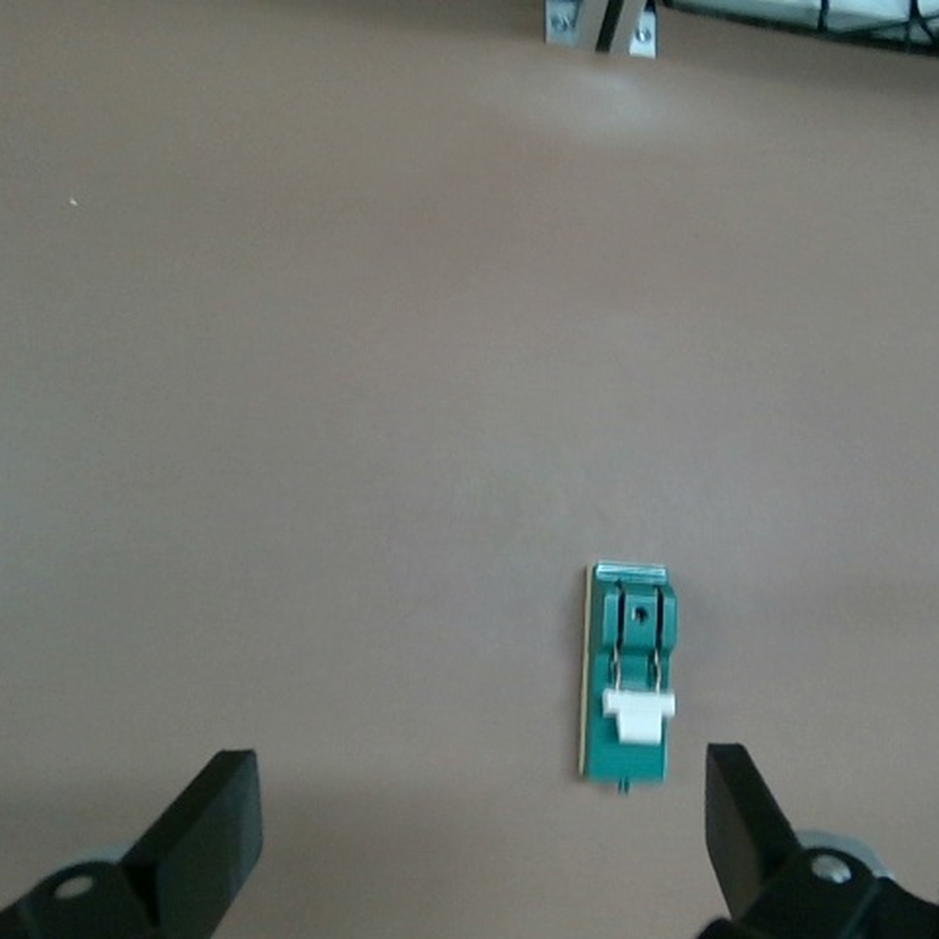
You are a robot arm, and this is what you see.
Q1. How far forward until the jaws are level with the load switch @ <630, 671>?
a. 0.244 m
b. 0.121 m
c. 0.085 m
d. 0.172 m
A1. a. 0.244 m

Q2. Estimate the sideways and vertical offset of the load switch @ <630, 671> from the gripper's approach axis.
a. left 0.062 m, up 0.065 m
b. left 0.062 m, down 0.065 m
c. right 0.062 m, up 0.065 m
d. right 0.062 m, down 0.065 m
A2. d. right 0.062 m, down 0.065 m

